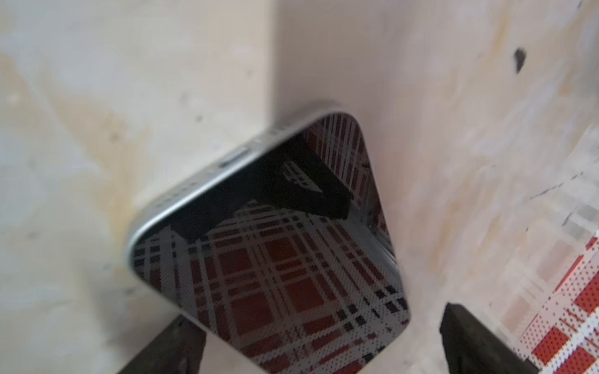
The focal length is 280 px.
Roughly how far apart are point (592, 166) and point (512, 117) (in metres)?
0.166

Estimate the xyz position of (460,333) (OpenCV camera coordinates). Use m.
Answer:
(0.048, 0.040, 0.083)

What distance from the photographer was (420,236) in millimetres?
148

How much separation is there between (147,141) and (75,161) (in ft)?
0.047

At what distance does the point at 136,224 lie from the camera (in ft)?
0.252

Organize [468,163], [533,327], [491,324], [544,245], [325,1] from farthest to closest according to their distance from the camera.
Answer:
[533,327], [491,324], [544,245], [468,163], [325,1]

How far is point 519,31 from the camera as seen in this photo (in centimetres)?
10.3

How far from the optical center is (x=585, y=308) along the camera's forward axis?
1.271ft

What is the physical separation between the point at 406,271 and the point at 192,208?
129 mm

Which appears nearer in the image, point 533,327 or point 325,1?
point 325,1

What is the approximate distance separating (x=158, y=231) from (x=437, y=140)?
106 millimetres

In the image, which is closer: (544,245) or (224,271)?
(224,271)

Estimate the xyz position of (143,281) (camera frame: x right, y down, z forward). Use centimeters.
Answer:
(-4.2, 2.4, 8.2)

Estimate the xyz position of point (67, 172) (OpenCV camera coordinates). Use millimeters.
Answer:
(-50, -3, 65)

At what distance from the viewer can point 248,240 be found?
0.092 m

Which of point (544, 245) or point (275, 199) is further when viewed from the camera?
point (544, 245)

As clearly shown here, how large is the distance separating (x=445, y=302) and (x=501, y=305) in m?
0.138

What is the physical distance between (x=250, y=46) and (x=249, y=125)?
0.019m

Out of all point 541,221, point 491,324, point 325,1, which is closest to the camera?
point 325,1

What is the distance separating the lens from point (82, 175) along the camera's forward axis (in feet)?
0.218

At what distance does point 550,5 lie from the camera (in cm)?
10.3

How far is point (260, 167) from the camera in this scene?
0.081m

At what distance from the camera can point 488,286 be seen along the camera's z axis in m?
0.243
